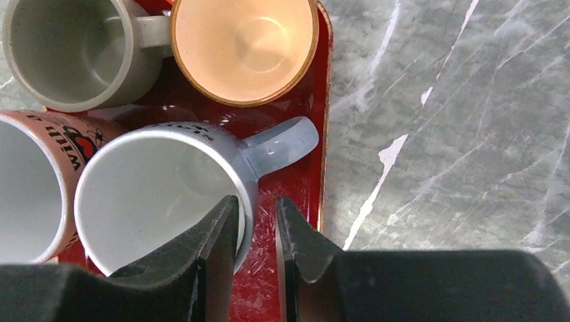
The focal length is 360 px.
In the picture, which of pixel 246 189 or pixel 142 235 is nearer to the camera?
pixel 246 189

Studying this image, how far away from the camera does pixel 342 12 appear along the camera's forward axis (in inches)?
7.94

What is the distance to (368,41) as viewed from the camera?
0.666ft

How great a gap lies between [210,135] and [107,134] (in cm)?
7.3

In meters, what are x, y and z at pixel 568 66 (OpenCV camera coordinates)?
(0.150, -0.050, 0.195)

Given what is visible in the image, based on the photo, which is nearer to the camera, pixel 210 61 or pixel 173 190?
pixel 210 61

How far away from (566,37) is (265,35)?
0.525ft

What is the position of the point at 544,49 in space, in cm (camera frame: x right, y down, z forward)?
(13.7, -5.9, 19.4)

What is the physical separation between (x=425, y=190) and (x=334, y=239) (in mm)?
61

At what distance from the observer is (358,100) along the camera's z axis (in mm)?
209

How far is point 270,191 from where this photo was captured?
0.221 meters

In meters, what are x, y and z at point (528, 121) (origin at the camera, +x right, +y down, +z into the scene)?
(0.133, -0.021, 0.201)

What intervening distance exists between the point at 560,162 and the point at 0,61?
13.64 inches

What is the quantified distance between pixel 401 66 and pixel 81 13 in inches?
6.95

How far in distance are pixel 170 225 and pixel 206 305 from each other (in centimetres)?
10.6

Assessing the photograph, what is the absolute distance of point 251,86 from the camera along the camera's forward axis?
15.8 centimetres

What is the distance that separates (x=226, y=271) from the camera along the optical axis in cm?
10.2

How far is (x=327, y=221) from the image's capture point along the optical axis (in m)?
0.223

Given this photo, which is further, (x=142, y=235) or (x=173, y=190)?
(x=173, y=190)

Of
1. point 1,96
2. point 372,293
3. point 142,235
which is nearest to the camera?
point 372,293

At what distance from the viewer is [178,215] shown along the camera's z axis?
0.180m

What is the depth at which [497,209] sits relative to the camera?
0.211 metres

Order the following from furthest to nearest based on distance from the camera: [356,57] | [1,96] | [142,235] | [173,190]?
1. [1,96]
2. [356,57]
3. [173,190]
4. [142,235]
